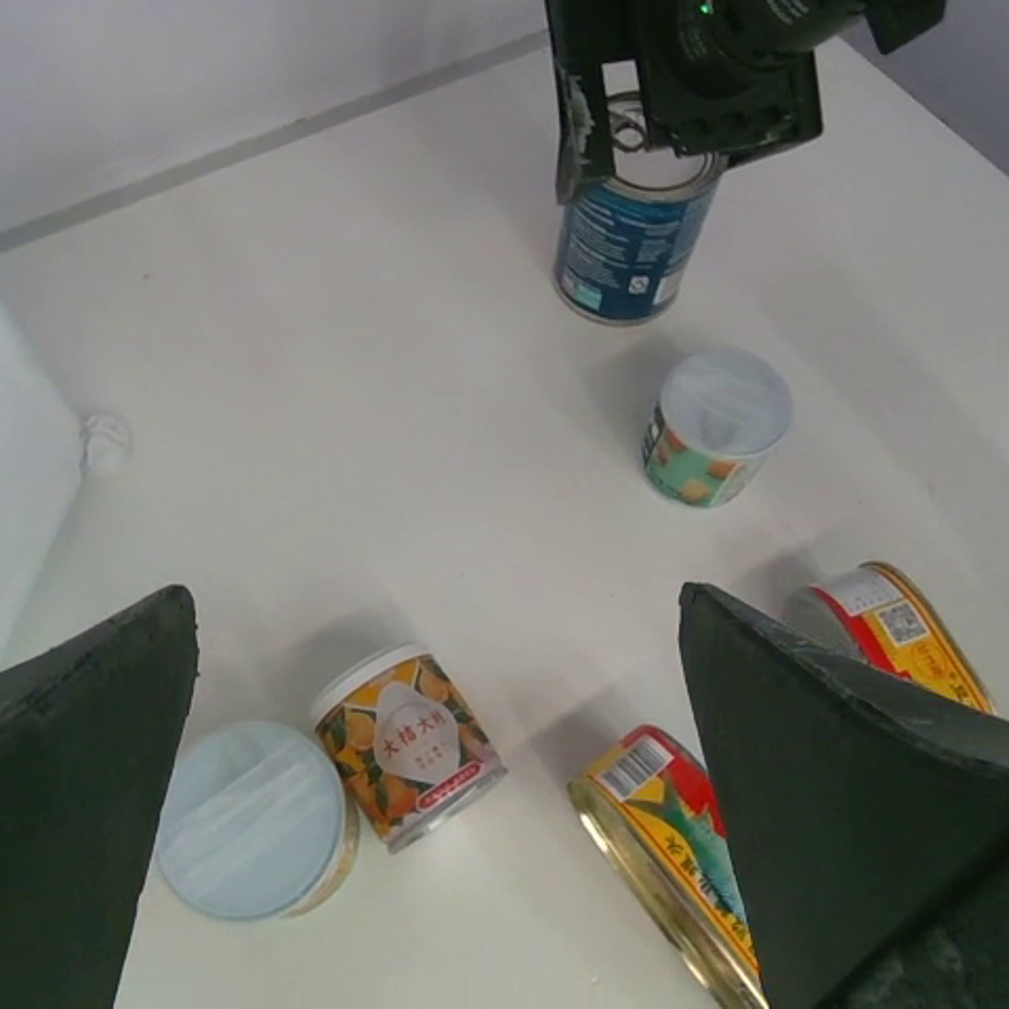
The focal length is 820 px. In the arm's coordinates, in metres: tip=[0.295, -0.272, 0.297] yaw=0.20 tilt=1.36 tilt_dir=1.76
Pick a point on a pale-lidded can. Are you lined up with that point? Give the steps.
Pale-lidded can: at (402, 734)
Where the gripper would land if it went straight down: (430, 795)
Offset right in the image ≈ -0.012 m
Offset up in the image ≈ 0.025 m
Image right, in the arm's axes = (cos(yaw), sin(yaw)) = (cos(0.20), sin(0.20)) = (0.980, 0.199)
Image up, in the arm's axes = (-sin(yaw), cos(yaw)) = (-0.199, 0.980)
Move = offset right * image right + offset up * image up = -0.012 * (0.980, 0.199) + 0.025 * (-0.199, 0.980) = (-0.017, 0.022) m
Target = tip + move = (0.295, -0.272) + (-0.017, 0.022) = (0.278, -0.250) m
Length of the move = sqrt((-0.017)^2 + 0.022^2) = 0.028 m
Lined up (within 0.02 m)? 0.028 >= 0.02, so no
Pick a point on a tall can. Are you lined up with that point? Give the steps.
Tall can: at (631, 230)
Where the gripper would land if it went straight down: (430, 795)
Offset right in the image ≈ 0.115 m
Offset up in the image ≈ 0.304 m
Image right, in the arm's axes = (cos(yaw), sin(yaw)) = (cos(0.20), sin(0.20)) = (0.980, 0.199)
Image up, in the arm's axes = (-sin(yaw), cos(yaw)) = (-0.199, 0.980)
Move = offset right * image right + offset up * image up = 0.115 * (0.980, 0.199) + 0.304 * (-0.199, 0.980) = (0.052, 0.321) m
Target = tip + move = (0.295, -0.272) + (0.052, 0.321) = (0.347, 0.049) m
Length of the move = sqrt(0.052^2 + 0.321^2) = 0.325 m
Lined up (within 0.02 m)? 0.325 >= 0.02, so no
